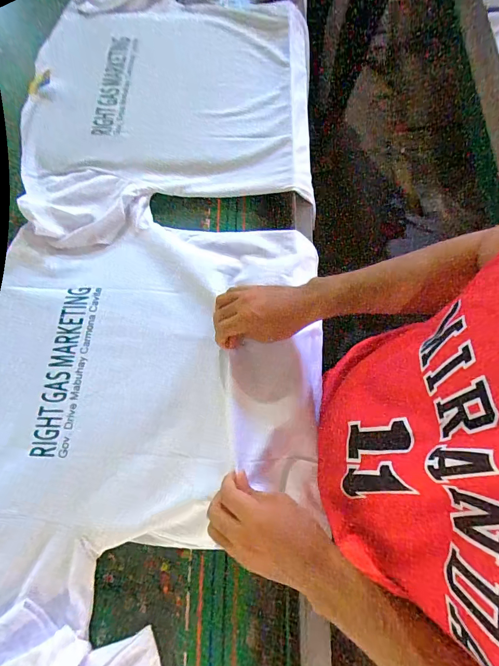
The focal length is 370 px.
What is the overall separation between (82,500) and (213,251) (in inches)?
15.84

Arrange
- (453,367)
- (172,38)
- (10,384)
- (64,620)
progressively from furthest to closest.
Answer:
(172,38)
(10,384)
(64,620)
(453,367)

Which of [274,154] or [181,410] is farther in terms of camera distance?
[274,154]

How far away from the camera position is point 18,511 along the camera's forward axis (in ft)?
1.616

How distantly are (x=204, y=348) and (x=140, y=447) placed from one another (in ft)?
0.508

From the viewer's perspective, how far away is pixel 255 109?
2.176 feet

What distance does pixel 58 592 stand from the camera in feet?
1.592

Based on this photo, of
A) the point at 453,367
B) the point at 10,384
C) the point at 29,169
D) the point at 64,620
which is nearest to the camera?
the point at 453,367

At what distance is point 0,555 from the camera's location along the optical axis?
485mm

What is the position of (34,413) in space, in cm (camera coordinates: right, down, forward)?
(-30.0, 11.2, 52.2)

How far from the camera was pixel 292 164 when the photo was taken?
25.28 inches

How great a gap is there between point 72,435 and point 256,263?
365 mm

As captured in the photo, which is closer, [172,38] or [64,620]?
[64,620]

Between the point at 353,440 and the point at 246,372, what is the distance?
6.70 inches

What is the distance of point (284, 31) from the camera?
702 mm

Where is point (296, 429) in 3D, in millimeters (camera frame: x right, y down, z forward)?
(63, 129, 490)

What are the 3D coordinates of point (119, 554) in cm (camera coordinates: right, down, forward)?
(-17.3, 29.4, 50.3)

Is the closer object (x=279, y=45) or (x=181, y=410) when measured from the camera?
(x=181, y=410)

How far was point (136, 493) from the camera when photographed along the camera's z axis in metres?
0.481

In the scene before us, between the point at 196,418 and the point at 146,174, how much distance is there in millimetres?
428

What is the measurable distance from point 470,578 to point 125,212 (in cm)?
64.0

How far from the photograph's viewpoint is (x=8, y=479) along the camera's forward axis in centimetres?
50.4

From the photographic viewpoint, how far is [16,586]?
0.484 m
